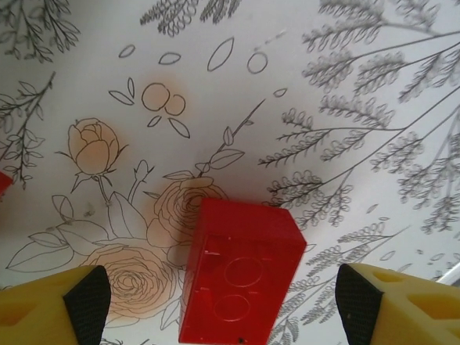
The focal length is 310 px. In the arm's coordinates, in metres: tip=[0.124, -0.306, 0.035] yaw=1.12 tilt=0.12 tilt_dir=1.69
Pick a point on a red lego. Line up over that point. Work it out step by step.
Red lego: pixel (247, 249)
Going straight down, the gripper lands at: (222, 278)
Error right in the image ≈ 0.008 m
Error up in the image ≈ 0.009 m
Image right, in the arm's axes = (cos(yaw), sin(yaw)) = (cos(1.12), sin(1.12)) = (0.436, 0.900)
Image up, in the arm's axes = (-sin(yaw), cos(yaw)) = (-0.900, 0.436)
Move = error right * image right + error up * image up = 0.008 * (0.436, 0.900) + 0.009 * (-0.900, 0.436) = (-0.005, 0.011) m
Target = tip + move = (0.124, -0.306) + (-0.005, 0.011) = (0.119, -0.295) m
Distance to move = sqrt((-0.005)^2 + 0.011^2) = 0.012 m
Lined up to begin with (within 0.02 m)? 0.012 < 0.02, so yes
